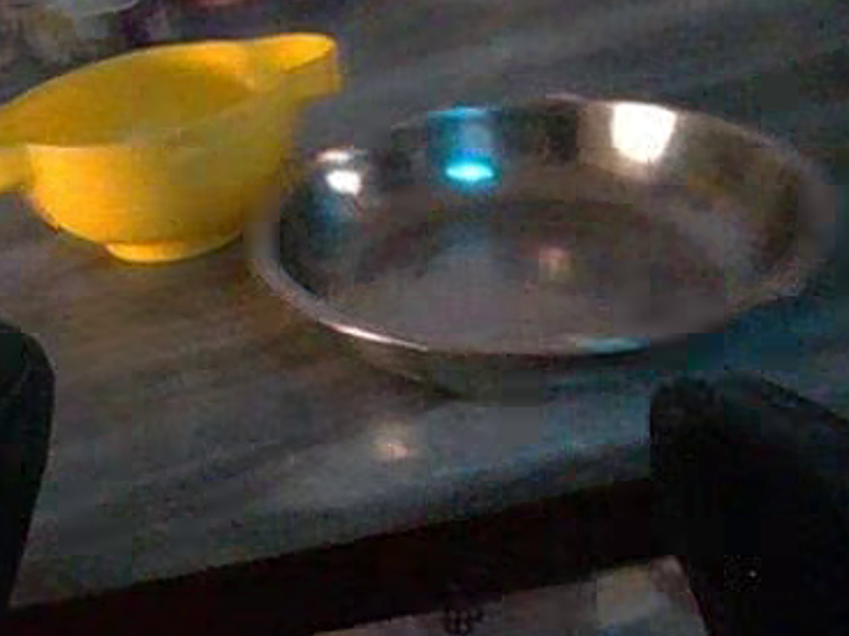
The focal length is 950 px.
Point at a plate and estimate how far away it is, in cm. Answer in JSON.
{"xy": [551, 241], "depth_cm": 28.8}
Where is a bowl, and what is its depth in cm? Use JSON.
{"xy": [149, 149], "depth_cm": 28.8}
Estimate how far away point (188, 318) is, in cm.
29.4
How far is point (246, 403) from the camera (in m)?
0.255
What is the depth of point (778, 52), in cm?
39.3
